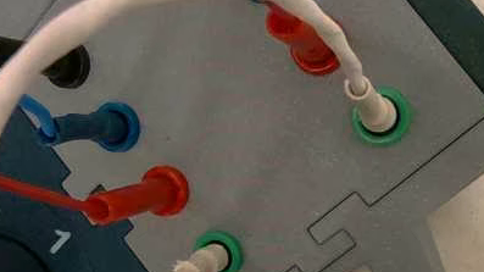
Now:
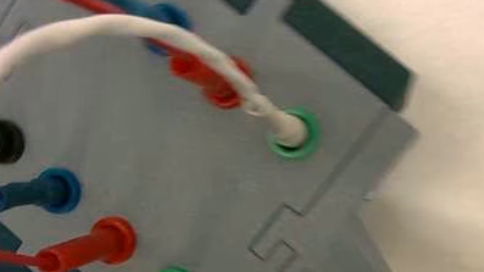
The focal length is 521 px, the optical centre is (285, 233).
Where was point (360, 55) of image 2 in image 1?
moved
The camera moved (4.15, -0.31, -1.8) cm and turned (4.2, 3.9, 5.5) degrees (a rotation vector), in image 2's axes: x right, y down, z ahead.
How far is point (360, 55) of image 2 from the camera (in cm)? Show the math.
Match in image 1: it moved, so can't triangulate
Depth by eye ≈ 13.0 cm
